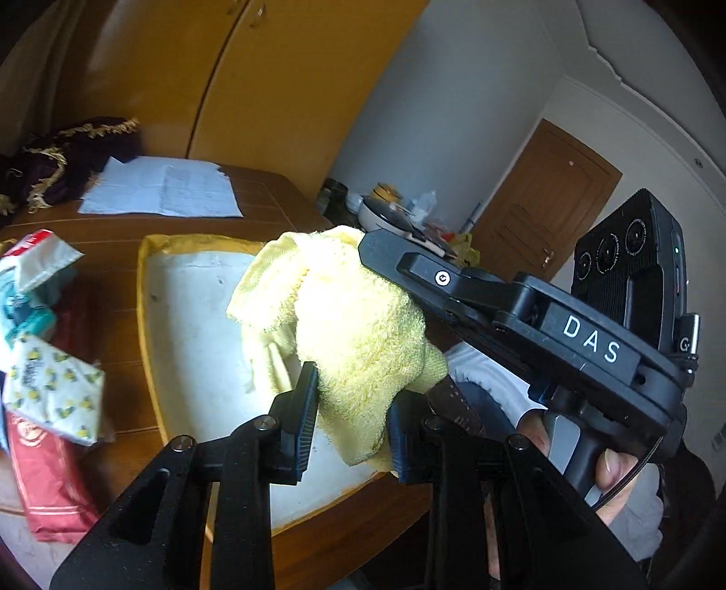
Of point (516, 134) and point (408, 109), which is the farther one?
point (516, 134)

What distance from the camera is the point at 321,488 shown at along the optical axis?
18.2cm

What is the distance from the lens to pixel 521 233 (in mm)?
2263

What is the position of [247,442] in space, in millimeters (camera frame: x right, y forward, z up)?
(-29, 67, -41)

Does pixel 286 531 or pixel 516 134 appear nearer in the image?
pixel 286 531

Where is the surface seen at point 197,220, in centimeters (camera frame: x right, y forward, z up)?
(-23.1, 36.9, 11.6)

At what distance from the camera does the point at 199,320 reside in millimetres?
246

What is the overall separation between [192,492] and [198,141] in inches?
27.79

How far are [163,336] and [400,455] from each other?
0.23 m

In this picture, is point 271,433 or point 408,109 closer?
point 271,433

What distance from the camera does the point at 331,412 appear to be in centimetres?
10.9

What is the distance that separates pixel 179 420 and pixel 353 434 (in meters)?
0.15

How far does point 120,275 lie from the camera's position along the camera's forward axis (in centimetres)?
23.3

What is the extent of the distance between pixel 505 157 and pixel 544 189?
1.580 feet

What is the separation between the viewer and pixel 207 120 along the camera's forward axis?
1.616 ft

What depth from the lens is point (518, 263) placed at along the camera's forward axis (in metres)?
2.31

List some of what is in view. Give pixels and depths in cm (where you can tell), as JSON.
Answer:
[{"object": "cluttered side table", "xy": [399, 213], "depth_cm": 123.9}, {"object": "yellow-rimmed white tray", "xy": [191, 318], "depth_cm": 24.2}, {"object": "pale yellow towel", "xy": [350, 327], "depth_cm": 10.6}, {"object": "dark fringed cloth", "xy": [59, 159]}, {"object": "red pouch", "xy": [54, 484]}]

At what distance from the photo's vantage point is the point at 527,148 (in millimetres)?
2093
